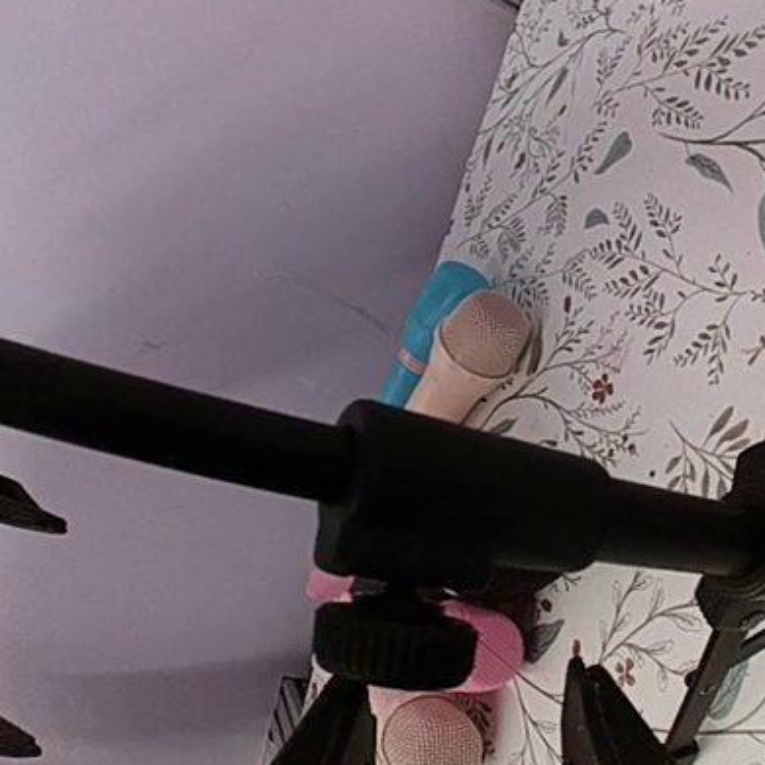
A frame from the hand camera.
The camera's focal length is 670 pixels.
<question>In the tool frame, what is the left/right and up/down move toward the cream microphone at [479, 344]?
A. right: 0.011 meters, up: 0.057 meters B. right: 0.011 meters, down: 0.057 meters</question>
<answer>B</answer>
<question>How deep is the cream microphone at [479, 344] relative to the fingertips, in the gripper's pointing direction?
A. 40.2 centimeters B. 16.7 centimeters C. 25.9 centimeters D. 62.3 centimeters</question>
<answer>C</answer>
